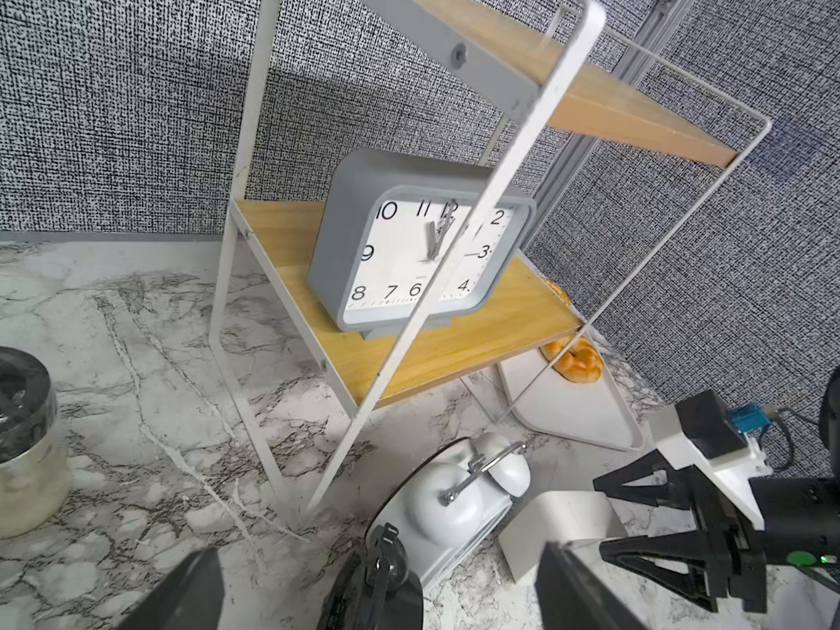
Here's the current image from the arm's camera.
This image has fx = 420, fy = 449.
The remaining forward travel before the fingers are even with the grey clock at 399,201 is 172 millimetres.
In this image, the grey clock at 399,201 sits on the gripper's right.
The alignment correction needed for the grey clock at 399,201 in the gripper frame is 14 millimetres to the right and 43 millimetres up.
